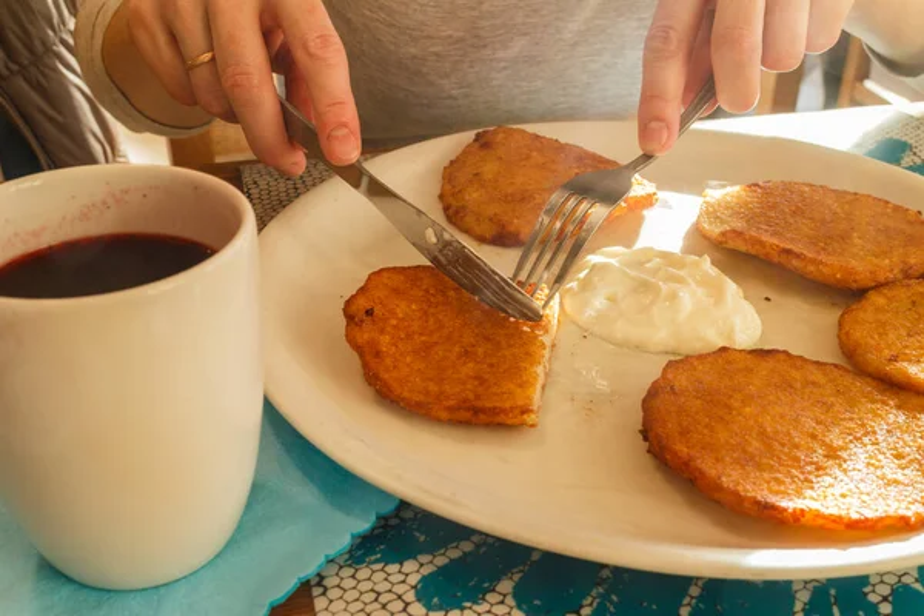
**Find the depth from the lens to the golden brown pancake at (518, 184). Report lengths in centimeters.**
55 cm

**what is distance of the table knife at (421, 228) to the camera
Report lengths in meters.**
0.45 m

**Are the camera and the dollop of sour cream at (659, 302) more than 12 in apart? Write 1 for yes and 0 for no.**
1

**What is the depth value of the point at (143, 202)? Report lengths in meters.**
0.37 m

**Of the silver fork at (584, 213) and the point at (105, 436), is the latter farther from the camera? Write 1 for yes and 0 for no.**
0

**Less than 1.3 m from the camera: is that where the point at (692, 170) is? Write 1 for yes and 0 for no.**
1

